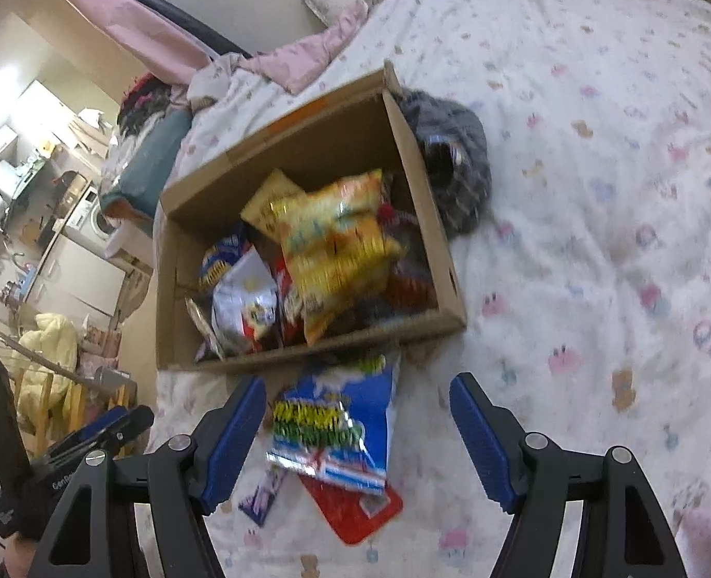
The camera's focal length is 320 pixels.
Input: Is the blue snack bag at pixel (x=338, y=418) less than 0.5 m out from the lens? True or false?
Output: True.
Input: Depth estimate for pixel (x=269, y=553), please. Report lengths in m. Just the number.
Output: 0.204
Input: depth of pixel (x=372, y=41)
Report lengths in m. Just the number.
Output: 0.581
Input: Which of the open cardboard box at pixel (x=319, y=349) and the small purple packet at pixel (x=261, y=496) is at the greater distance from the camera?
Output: small purple packet
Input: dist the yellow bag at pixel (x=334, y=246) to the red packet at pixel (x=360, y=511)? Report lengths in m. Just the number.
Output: 0.192
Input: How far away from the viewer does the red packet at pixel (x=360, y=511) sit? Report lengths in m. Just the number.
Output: 0.197
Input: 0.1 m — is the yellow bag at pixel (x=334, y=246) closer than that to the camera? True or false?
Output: False.
